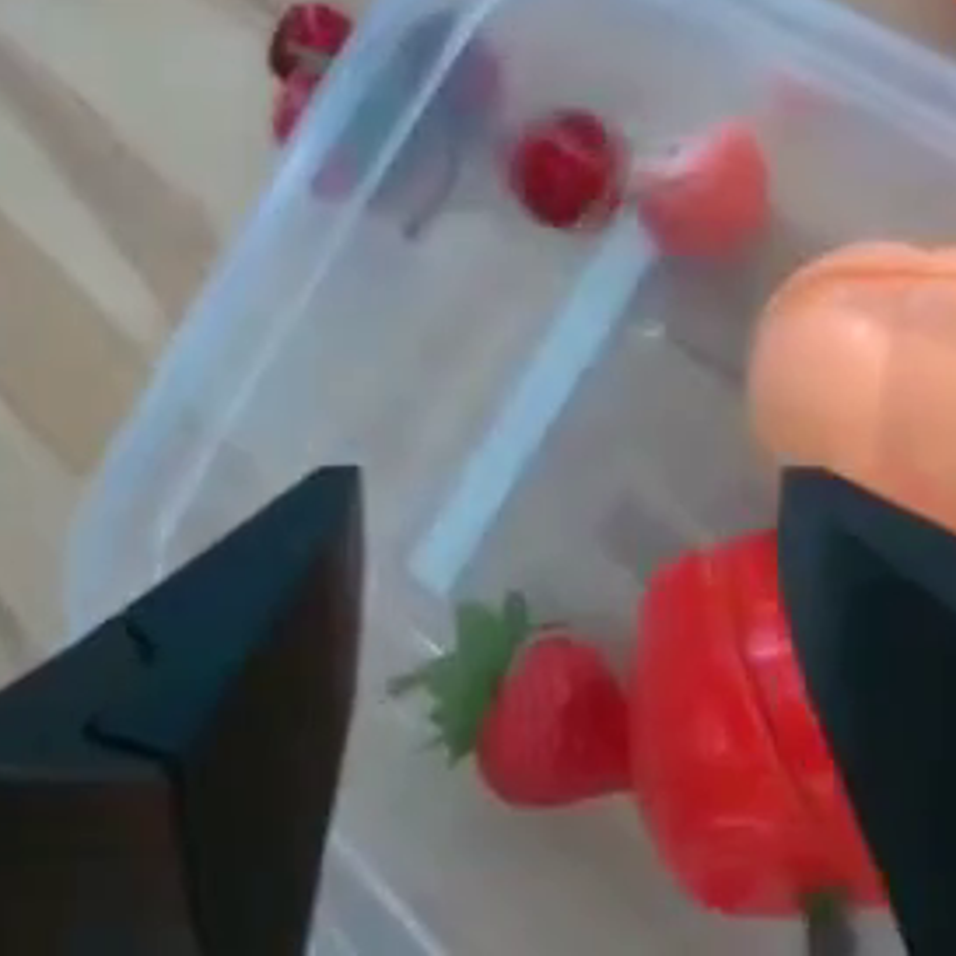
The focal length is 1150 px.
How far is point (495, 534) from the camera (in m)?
0.256
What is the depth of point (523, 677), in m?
0.217
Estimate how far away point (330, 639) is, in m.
0.087
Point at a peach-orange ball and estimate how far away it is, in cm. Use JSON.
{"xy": [919, 379], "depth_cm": 17.1}
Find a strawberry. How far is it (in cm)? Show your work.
Position in the image: (551, 716)
Edge pixels: (457, 649), (619, 789)
Span in the image = sqrt((619 - 457)^2 + (789 - 649)^2) = 214 px
Actual span ≈ 4.1 cm
Distance = focal length * actual span / span in the image = 1150 * 4.1 / 214 = 22.0 cm
